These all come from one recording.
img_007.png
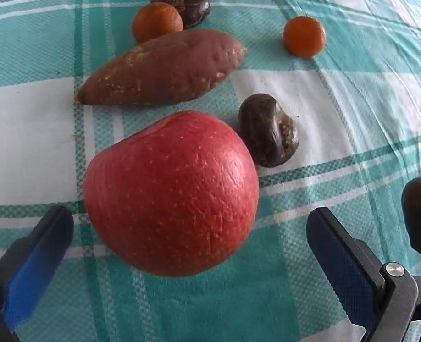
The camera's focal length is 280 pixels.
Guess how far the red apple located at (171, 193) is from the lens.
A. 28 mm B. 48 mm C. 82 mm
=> C.
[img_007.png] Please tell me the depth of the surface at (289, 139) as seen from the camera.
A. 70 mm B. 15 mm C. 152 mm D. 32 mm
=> C.
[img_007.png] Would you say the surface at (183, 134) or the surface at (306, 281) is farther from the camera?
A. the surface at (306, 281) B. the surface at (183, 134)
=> A.
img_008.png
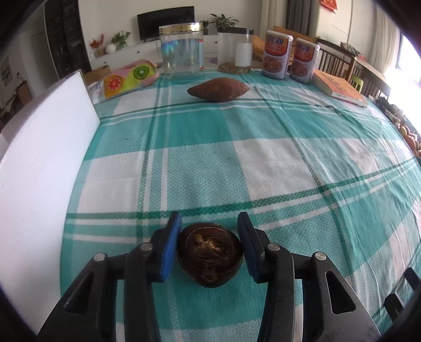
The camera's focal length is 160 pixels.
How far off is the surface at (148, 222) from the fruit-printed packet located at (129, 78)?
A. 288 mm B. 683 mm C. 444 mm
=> A.
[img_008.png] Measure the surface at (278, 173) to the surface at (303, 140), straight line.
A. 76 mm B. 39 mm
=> A.
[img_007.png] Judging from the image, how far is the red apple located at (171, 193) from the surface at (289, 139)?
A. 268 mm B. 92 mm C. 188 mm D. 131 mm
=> B.
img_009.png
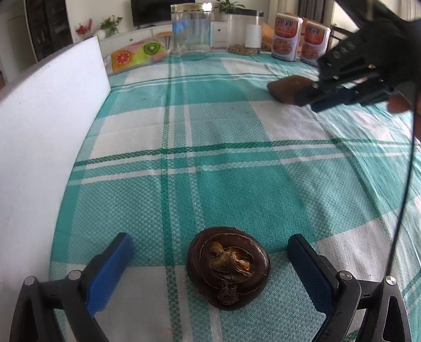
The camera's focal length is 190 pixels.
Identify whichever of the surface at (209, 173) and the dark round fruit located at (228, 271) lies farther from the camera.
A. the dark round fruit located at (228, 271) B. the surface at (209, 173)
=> B.
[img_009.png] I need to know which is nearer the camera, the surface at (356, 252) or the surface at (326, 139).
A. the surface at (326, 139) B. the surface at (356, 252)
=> B.
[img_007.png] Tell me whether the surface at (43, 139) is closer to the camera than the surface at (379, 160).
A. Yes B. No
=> A.
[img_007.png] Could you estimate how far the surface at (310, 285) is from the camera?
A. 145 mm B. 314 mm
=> A.
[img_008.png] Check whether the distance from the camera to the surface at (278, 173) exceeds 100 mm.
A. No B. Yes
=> B.
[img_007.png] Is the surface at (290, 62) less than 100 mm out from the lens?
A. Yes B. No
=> B.
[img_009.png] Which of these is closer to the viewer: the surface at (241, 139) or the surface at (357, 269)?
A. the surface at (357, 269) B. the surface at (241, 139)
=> A.
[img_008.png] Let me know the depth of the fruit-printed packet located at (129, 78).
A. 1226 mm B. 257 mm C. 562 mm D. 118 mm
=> B.
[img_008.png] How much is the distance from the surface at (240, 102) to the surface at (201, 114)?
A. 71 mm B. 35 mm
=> A.
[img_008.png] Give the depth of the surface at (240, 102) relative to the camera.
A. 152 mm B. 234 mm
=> B.
